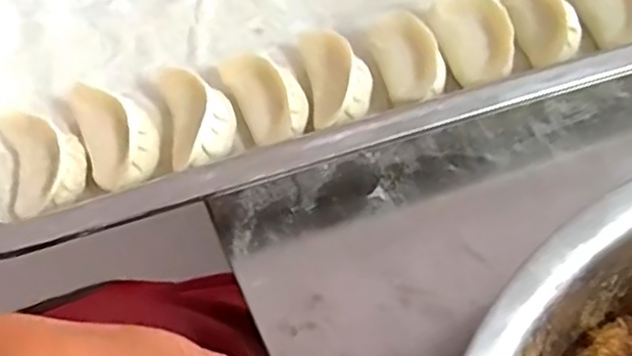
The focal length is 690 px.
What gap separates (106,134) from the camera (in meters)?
0.31

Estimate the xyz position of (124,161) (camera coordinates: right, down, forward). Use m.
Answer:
(-0.085, -0.007, 0.307)

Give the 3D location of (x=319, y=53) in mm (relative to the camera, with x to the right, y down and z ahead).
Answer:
(1, -59, 329)

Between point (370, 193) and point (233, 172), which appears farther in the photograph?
point (370, 193)

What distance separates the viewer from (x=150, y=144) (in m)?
0.32

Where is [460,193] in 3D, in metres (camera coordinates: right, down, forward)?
(0.070, 0.008, 0.333)

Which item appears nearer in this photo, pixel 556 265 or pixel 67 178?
pixel 556 265

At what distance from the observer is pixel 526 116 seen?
336mm

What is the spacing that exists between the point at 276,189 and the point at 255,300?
5.2 cm

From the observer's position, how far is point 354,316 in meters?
0.30

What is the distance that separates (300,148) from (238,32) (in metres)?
0.10

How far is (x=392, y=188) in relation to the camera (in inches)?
12.89

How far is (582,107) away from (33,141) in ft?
0.85

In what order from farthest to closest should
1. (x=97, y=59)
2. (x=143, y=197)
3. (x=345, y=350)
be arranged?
(x=97, y=59) > (x=345, y=350) > (x=143, y=197)

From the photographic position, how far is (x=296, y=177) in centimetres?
32.6

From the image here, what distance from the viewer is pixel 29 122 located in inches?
12.14

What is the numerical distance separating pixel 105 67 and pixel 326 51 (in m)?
0.11

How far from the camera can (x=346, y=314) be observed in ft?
1.00

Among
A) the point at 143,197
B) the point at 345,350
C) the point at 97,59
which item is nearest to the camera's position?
the point at 143,197

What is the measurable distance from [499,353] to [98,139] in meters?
0.20

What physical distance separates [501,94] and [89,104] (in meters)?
0.18

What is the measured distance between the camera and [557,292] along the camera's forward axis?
227mm

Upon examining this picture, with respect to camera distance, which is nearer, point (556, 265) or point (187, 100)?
point (556, 265)
